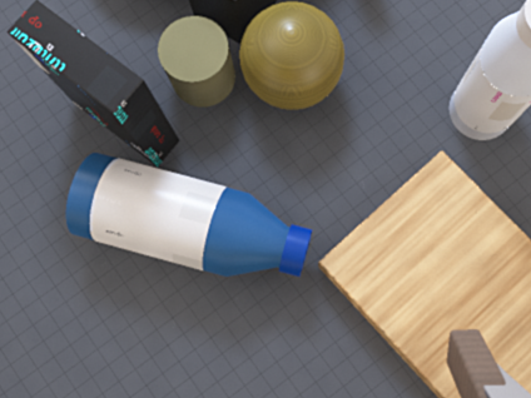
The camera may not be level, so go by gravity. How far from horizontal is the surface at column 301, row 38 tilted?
11°
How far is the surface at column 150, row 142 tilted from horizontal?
90°
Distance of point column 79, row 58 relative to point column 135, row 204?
8.7cm
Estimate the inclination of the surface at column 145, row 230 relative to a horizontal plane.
35°
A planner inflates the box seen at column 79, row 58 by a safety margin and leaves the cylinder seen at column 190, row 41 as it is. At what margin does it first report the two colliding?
2.3cm
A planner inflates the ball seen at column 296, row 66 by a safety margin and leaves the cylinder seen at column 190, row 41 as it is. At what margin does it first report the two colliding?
0.7cm
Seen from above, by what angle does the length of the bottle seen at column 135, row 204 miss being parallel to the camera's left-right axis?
16°
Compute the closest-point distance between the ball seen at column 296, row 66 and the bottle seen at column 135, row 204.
5.9cm
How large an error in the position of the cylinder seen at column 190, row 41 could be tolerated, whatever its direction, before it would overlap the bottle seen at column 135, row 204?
5.5cm
